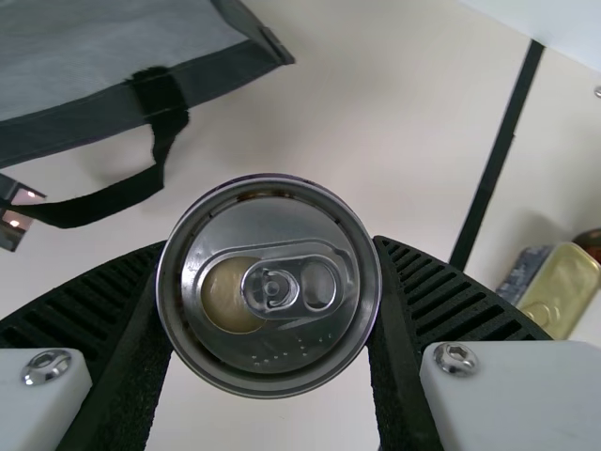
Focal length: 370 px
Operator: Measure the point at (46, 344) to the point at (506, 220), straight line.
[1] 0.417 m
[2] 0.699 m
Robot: [1]
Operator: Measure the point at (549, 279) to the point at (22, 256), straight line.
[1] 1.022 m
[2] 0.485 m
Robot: [2]
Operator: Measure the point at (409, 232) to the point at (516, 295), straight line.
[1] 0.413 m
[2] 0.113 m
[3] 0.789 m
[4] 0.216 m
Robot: [2]
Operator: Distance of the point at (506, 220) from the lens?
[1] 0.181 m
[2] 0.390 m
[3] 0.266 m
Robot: [2]
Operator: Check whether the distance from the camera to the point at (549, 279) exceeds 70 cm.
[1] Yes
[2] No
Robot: [2]
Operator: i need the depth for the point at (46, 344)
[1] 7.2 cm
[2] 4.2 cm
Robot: [1]
